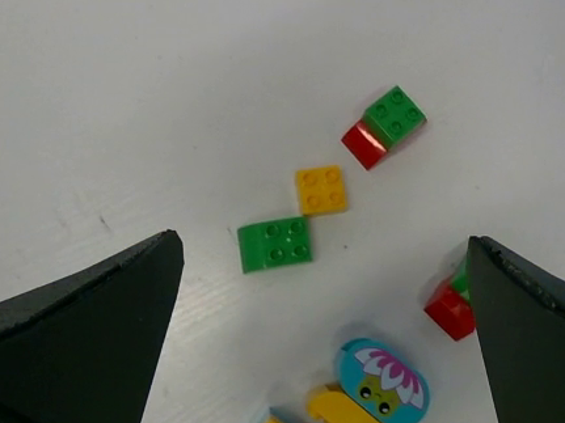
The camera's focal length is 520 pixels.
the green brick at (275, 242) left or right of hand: Left
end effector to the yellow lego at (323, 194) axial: 14.1 centimeters
